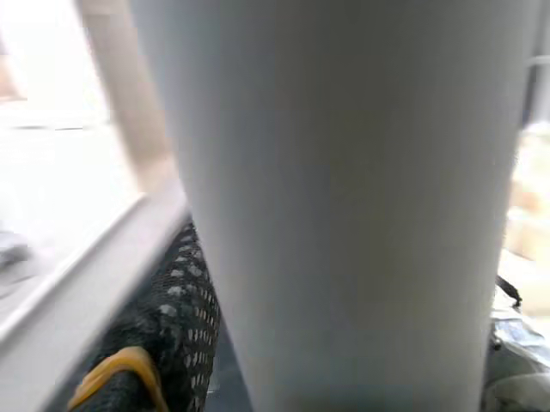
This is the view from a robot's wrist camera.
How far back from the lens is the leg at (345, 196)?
39 millimeters
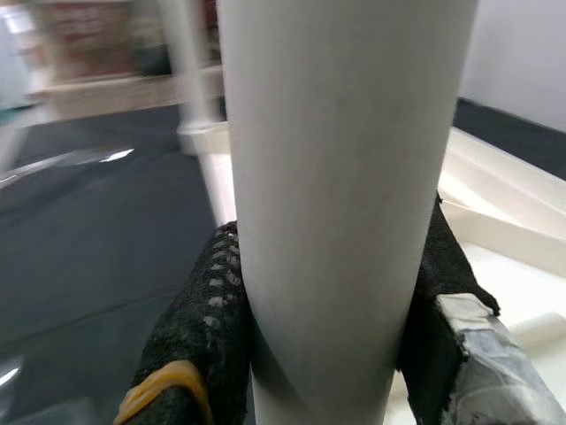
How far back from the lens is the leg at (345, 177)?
53 millimeters
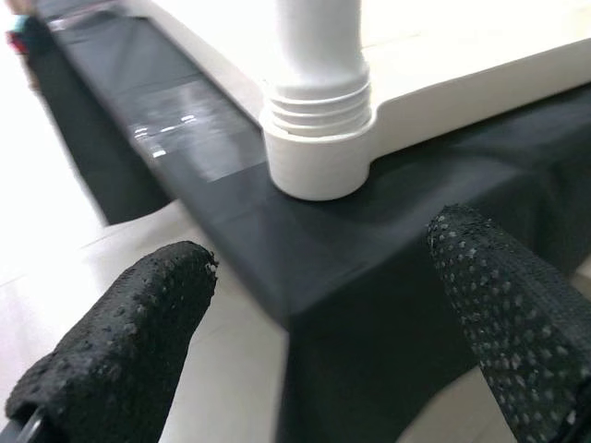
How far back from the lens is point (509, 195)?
189 millimeters
